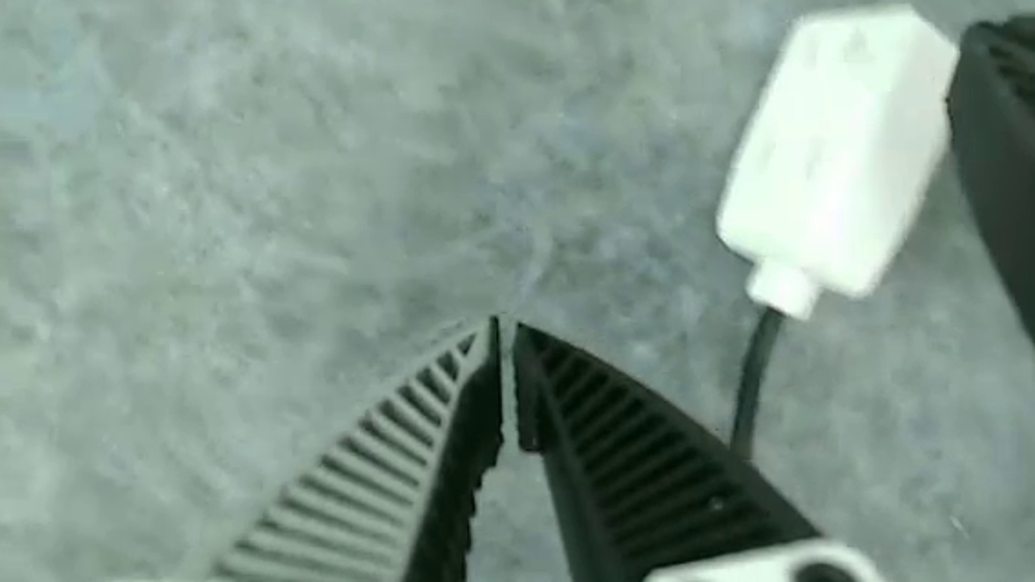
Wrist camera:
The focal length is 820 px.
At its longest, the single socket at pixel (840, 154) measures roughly 0.061 m.
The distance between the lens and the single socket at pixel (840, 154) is 0.149 m.
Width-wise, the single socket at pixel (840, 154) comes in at 0.037 m.
